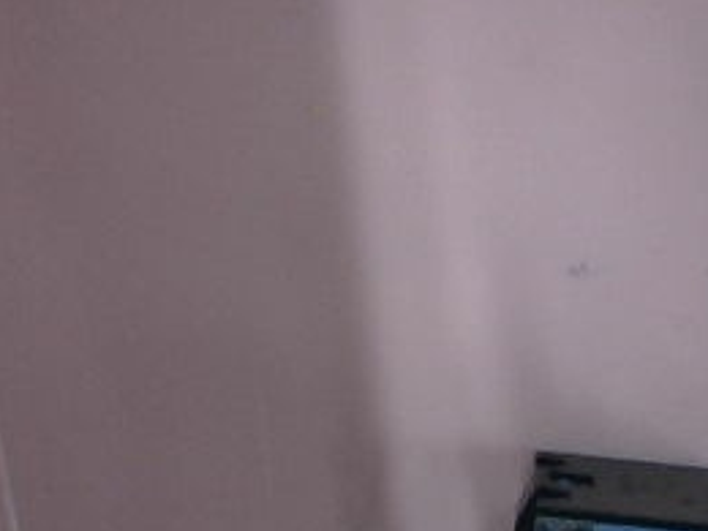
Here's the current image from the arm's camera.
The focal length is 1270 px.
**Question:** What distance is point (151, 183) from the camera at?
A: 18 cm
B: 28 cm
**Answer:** A

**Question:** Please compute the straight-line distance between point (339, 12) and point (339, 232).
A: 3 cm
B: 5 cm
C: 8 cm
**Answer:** A

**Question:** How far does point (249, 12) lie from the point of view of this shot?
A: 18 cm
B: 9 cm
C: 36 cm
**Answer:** A

